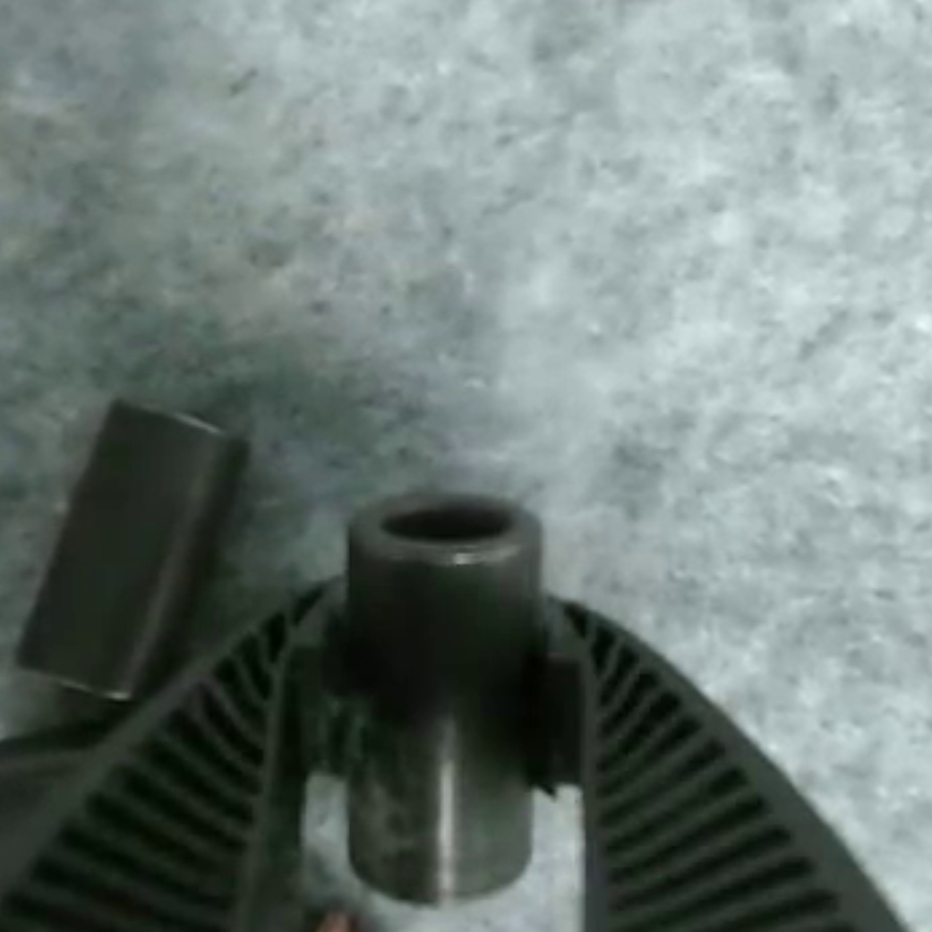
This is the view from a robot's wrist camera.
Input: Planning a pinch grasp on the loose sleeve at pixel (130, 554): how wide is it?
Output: approx. 1.7 cm
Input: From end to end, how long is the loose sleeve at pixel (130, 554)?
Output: approx. 3.3 cm
